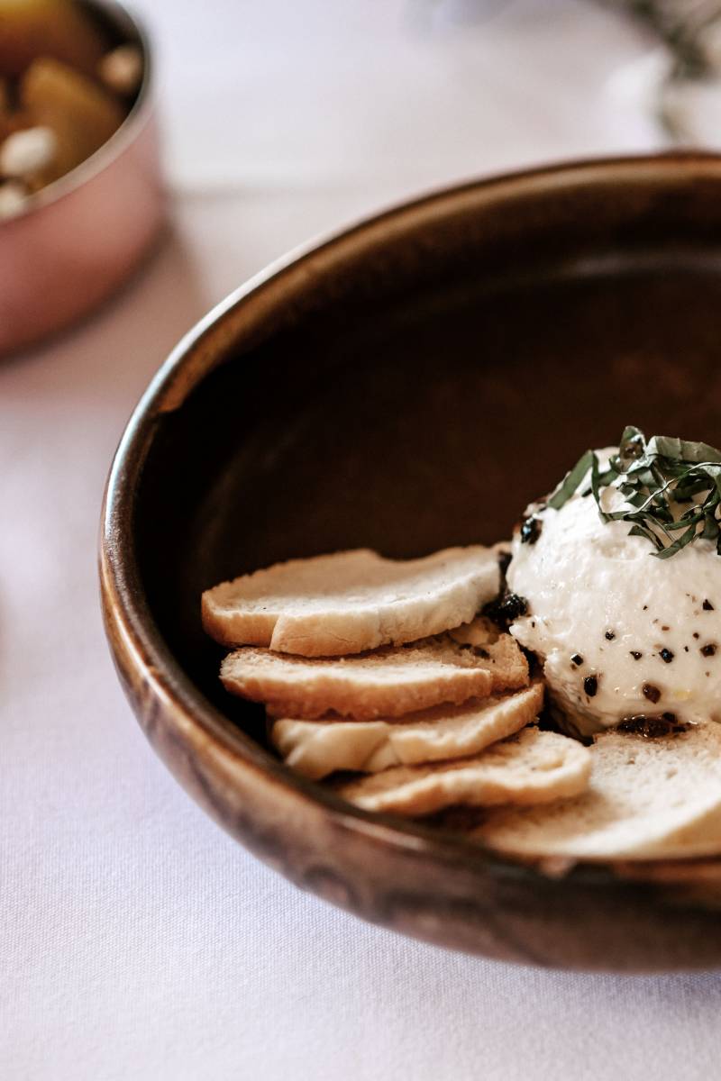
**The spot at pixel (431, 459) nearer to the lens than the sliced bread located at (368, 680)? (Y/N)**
N

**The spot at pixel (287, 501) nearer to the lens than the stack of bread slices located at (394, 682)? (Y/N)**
N

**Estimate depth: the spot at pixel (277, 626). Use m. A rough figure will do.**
~0.32 m

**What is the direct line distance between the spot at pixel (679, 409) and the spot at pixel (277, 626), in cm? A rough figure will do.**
~12 cm

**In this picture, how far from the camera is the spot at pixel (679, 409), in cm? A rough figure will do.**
~38 cm

